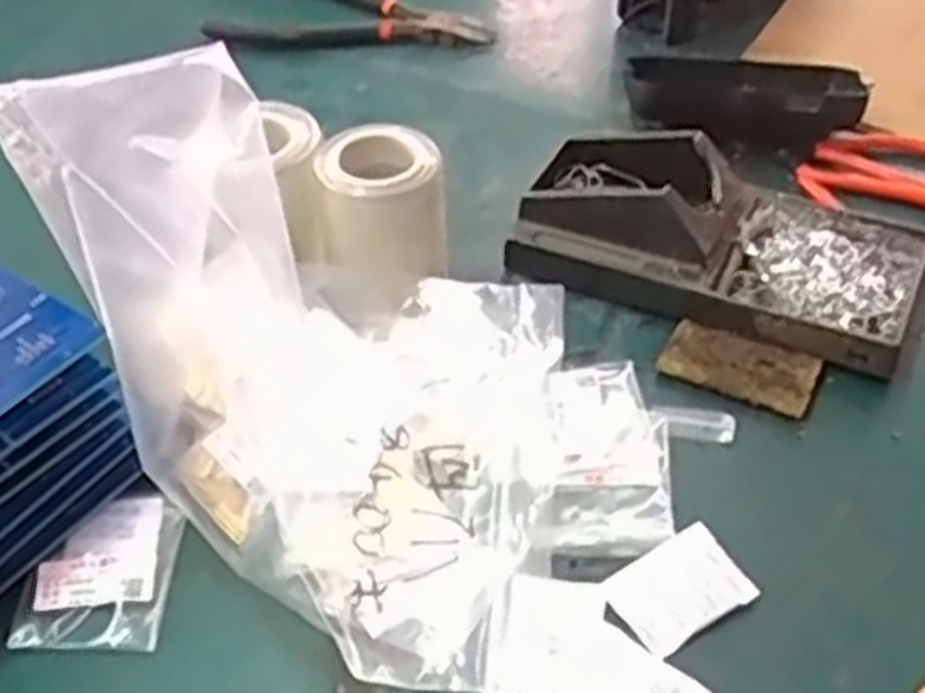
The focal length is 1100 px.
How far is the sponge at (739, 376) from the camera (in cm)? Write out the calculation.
Edges: (666, 342), (815, 393)
Actual span ≈ 6.0 cm
Span in pixels = √((815 - 666)² + (393 - 342)²) = 157 px
Depth = focal length · actual span / span in pixels = 1100 · 6.0 / 157 = 42.0 cm
